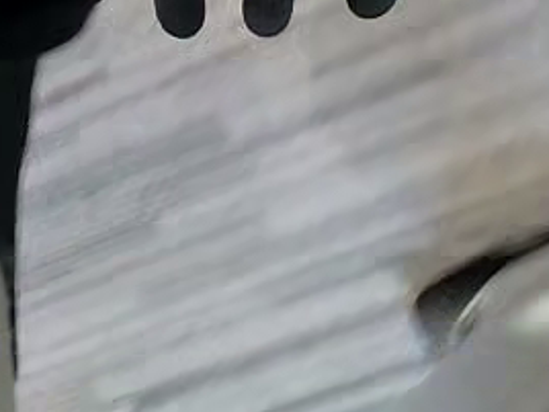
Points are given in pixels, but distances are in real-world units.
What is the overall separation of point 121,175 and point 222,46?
5.87 inches

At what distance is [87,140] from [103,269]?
4.73 inches

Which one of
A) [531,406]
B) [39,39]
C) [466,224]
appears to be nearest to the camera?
[39,39]

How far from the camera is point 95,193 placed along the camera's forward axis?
1.827 ft

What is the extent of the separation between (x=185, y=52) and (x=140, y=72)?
46mm

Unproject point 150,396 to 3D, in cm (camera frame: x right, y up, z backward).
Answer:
(-11.3, -17.2, -55.9)

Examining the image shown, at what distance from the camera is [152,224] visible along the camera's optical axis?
1.819ft

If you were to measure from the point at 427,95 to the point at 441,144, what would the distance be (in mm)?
46

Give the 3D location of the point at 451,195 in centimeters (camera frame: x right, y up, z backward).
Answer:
(15.2, 0.9, -54.7)

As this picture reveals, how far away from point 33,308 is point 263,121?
0.274 meters

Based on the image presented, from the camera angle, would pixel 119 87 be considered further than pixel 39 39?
Yes

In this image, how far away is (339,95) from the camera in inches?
21.88

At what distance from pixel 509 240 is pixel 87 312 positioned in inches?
14.80

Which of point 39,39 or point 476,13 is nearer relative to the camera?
point 39,39

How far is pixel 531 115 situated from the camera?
0.550 meters

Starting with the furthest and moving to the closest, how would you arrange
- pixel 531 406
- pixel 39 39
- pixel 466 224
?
1. pixel 466 224
2. pixel 531 406
3. pixel 39 39

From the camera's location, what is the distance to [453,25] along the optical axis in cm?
56.6

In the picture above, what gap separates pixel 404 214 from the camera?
0.548 m

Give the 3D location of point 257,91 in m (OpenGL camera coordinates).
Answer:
(-0.016, 0.104, -0.553)

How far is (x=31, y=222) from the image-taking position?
0.565m

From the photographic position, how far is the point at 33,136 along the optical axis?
22.25 inches

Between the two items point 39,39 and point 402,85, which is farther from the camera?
point 402,85

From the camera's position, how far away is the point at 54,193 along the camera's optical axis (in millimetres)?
561
